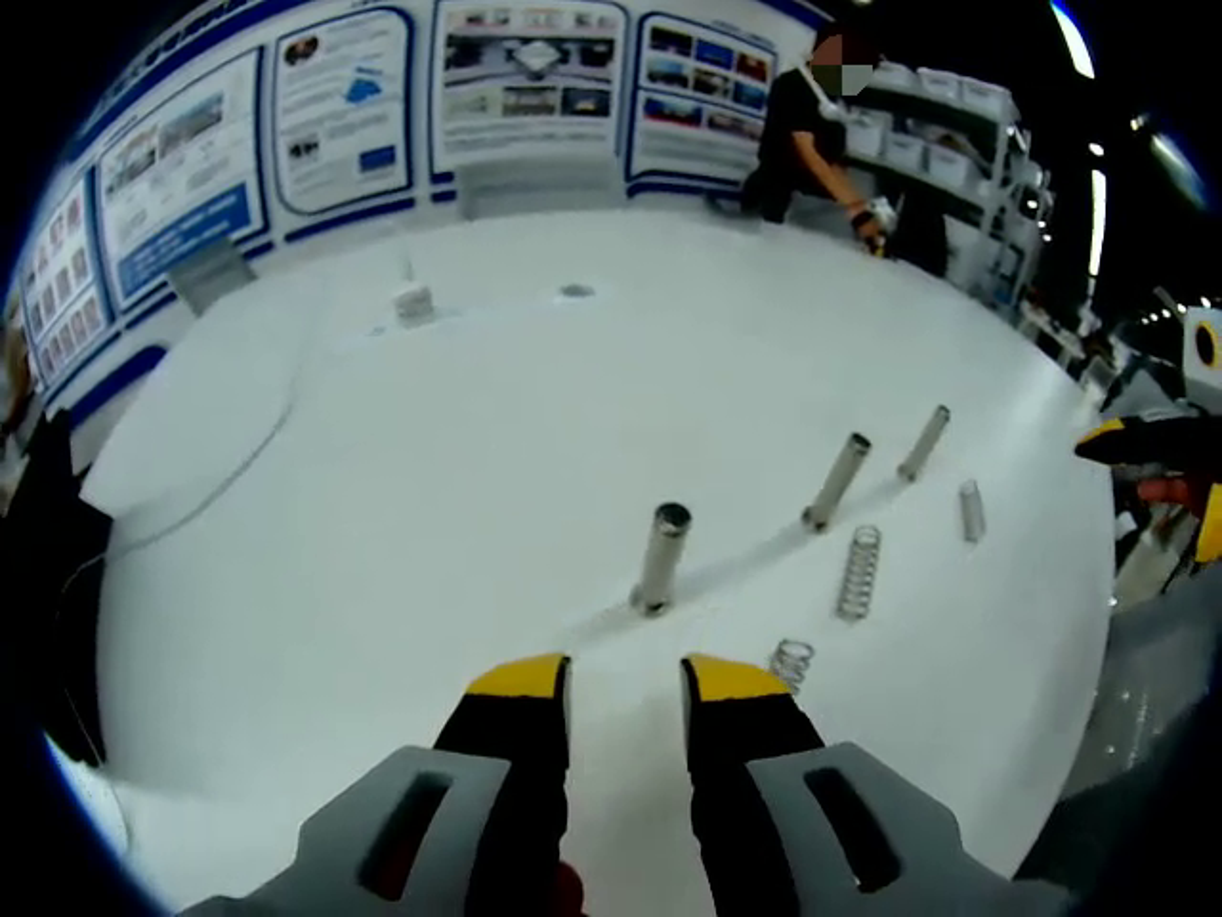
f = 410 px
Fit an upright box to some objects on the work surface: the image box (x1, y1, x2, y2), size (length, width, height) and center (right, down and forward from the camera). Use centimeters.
- metal cylindrical pin: [630, 502, 691, 615]; [1.3, 1.1, 5.8]; [1.7, 4.0, 14.1] cm

